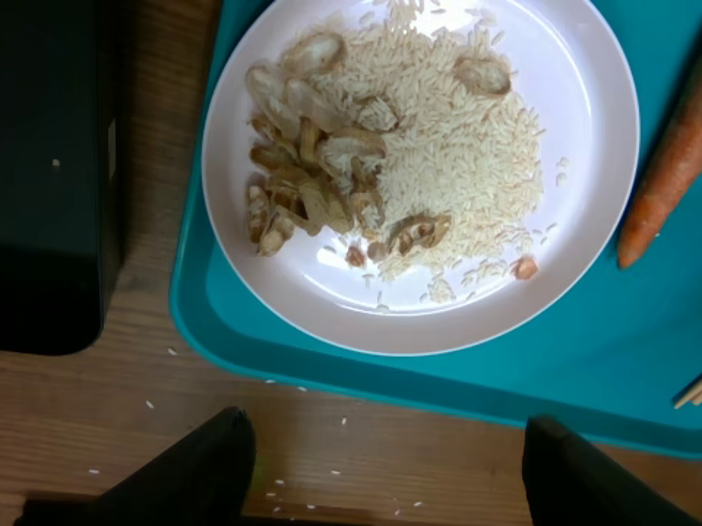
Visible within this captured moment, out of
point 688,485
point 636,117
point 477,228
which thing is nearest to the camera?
point 636,117

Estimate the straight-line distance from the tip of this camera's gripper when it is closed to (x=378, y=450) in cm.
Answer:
25.6

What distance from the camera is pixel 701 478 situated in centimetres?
36.8

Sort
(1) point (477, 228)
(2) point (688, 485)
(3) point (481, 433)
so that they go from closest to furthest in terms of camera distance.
(1) point (477, 228) → (3) point (481, 433) → (2) point (688, 485)

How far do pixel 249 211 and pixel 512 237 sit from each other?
12.9 cm

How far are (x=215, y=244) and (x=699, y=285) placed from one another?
0.27m

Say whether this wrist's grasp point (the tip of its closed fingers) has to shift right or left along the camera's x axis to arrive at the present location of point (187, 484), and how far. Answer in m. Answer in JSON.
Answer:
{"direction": "left", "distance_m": 0.030}

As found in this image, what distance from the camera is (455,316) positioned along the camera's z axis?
255 mm

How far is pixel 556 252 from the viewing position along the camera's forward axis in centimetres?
23.6

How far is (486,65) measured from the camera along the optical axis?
188mm

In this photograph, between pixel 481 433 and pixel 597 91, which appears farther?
pixel 481 433

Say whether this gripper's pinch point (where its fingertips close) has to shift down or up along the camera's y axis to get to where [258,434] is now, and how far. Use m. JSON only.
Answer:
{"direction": "down", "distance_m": 0.078}

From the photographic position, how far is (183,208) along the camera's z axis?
22.8 cm

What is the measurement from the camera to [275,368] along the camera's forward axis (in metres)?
0.27

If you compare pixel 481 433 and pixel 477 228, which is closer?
pixel 477 228

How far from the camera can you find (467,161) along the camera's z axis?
7.97 inches

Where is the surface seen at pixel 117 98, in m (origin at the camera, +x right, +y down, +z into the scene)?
(-0.092, -0.065, 0.195)

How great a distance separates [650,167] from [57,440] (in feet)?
1.23

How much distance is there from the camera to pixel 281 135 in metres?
0.20

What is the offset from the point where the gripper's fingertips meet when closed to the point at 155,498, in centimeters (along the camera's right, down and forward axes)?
(-3.2, -0.4, -3.3)

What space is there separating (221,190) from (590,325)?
0.22 meters

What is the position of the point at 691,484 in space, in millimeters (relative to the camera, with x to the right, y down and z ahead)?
(286, 187, 373)

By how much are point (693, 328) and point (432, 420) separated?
17.6 centimetres

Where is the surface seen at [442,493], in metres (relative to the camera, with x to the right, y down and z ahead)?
(0.071, 0.179, 0.362)

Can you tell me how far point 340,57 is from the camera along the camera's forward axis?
0.18m

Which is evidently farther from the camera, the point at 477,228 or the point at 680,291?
the point at 680,291

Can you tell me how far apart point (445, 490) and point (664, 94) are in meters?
0.30
